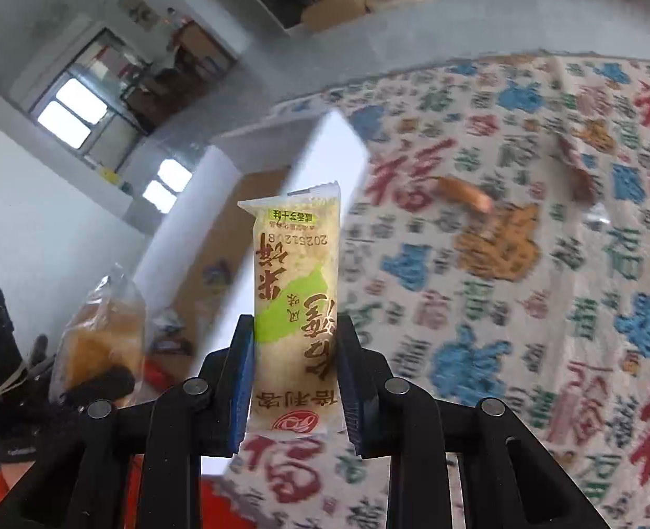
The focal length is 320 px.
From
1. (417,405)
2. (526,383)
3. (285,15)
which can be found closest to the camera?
(417,405)

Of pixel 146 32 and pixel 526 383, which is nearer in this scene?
pixel 526 383

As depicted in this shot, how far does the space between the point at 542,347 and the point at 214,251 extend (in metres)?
0.504

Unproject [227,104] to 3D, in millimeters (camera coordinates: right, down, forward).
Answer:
(-912, -1521, 2707)

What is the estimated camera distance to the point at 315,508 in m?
0.252

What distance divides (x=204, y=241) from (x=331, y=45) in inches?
86.94

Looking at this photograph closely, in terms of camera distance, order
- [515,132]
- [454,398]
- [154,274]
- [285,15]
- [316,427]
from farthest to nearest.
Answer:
[285,15] → [154,274] → [515,132] → [454,398] → [316,427]

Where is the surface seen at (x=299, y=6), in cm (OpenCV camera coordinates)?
(-18.4, -251.7, 241.9)

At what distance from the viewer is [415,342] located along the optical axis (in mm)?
292

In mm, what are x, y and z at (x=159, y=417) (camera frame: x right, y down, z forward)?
(-38, 37, 63)

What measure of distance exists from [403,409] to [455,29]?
6.477 feet

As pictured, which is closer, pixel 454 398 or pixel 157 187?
pixel 454 398

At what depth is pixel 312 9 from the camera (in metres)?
2.129

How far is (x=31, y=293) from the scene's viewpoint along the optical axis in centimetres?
137.5

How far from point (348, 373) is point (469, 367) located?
0.682 feet

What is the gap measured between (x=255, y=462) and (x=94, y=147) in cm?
511.9

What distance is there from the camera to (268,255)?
11.3 cm

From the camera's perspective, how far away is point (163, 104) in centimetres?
378.8

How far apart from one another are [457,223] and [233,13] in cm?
451.8

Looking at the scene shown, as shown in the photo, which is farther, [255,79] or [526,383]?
[255,79]

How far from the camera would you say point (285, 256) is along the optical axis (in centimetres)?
11.4

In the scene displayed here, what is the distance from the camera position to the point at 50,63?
8.932 ft

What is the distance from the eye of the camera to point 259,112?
216.4cm
